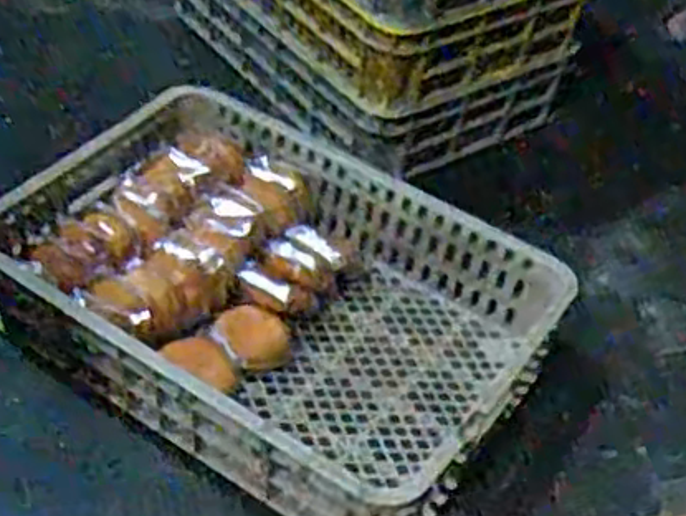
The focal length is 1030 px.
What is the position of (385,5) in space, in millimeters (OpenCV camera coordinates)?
(55, -321, 1327)

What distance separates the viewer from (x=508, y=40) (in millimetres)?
1461

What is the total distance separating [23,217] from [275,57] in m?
0.508

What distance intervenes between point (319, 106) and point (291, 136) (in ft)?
0.611

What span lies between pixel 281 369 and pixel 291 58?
520 millimetres

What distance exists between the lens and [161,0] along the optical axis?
1.722m

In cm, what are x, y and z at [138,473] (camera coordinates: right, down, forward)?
(-23.1, 24.3, 114.5)

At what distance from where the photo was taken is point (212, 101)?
52.24 inches

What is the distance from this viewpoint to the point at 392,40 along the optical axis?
1354mm

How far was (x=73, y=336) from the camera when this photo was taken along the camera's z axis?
110.5 centimetres

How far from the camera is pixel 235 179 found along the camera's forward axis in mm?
1352

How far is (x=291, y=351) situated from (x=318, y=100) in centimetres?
43.1

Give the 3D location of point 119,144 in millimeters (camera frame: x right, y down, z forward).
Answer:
(-282, -143, 1300)

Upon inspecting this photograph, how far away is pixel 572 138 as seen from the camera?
1729mm

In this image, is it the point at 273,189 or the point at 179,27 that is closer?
the point at 273,189

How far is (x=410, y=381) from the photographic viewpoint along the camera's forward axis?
1233mm

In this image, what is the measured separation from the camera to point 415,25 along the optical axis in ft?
4.370

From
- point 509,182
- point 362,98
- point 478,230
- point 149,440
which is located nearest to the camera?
point 149,440

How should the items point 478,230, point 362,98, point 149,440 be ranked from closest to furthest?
1. point 149,440
2. point 478,230
3. point 362,98

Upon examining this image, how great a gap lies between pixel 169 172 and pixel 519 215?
0.638 metres

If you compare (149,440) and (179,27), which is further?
(179,27)

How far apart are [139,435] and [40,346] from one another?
0.148 m

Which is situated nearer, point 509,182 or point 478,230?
point 478,230
